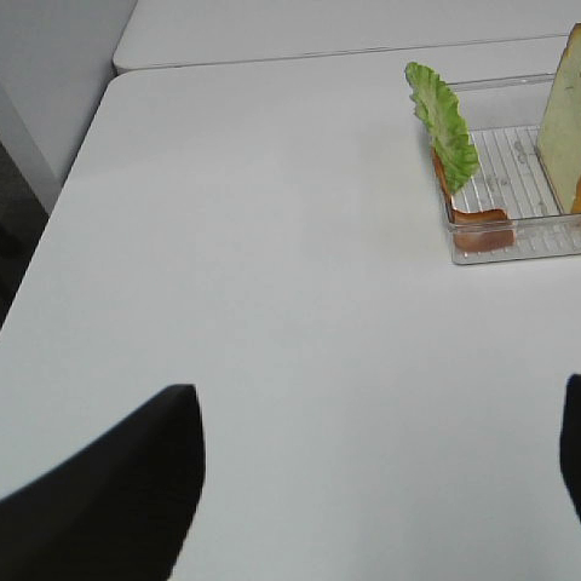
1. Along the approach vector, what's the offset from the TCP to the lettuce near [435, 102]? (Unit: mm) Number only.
395
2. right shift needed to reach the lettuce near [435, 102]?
Yes
